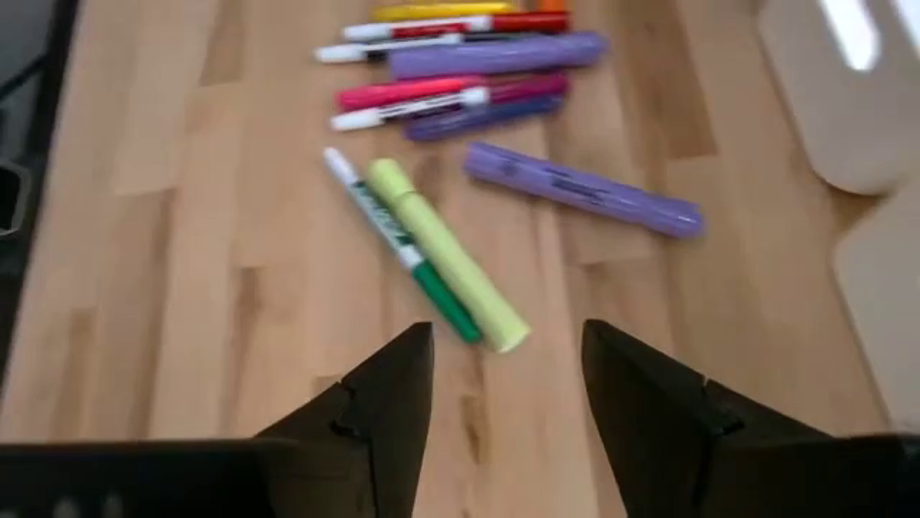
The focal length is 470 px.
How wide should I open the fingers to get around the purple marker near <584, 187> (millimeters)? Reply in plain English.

For the purple marker near <584, 187>, the width is 18 mm.

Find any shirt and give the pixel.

I can't see the shirt here.

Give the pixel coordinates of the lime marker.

<447, 255>

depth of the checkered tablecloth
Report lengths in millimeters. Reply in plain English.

I don't see any checkered tablecloth in this image.

